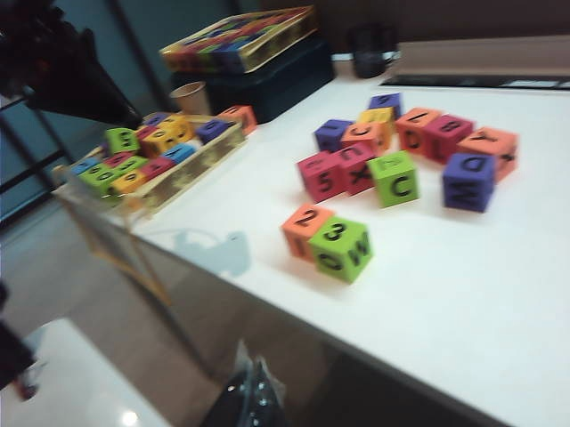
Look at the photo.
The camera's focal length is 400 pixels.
the green cube at (x=341, y=248) grip opening: 7.3 cm.
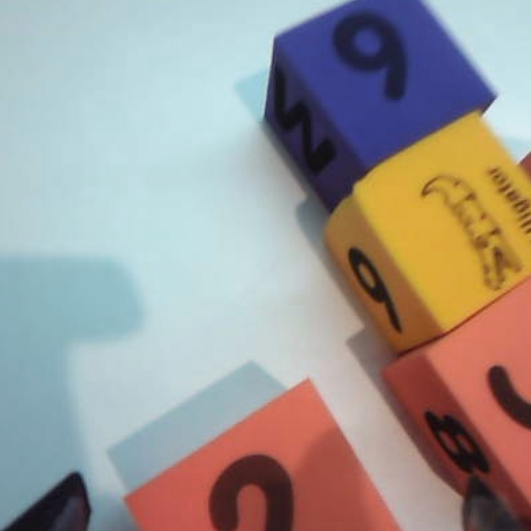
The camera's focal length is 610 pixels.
the purple block grip opening: 6.6 cm.
